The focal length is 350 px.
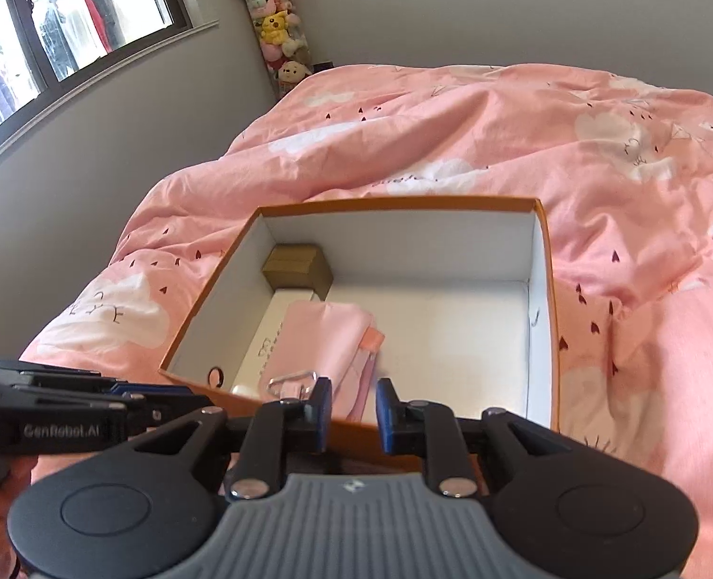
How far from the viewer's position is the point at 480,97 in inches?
17.83

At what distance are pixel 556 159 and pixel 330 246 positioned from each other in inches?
12.22

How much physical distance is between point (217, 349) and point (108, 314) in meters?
0.17

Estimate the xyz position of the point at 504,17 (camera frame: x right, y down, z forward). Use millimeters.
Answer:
(732, -1364, 1257)

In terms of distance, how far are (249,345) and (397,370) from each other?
16.3 centimetres

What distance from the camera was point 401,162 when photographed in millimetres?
502

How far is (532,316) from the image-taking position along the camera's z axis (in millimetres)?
308

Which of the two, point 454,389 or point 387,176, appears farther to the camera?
point 387,176

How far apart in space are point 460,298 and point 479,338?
0.177 feet

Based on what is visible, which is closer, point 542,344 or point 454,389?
point 542,344

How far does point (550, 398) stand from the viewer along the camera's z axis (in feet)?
0.59

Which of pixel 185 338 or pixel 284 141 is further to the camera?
pixel 284 141

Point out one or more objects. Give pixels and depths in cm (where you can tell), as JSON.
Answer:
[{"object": "window", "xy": [53, 34]}, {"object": "pouch", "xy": [327, 342], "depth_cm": 30.7}]

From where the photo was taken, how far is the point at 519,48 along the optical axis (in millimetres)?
1357

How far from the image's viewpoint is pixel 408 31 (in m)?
1.52

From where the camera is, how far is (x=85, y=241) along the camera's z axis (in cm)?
110.0

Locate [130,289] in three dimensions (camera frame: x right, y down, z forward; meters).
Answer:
(-0.293, -0.002, 0.394)

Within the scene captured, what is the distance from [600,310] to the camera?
0.29m
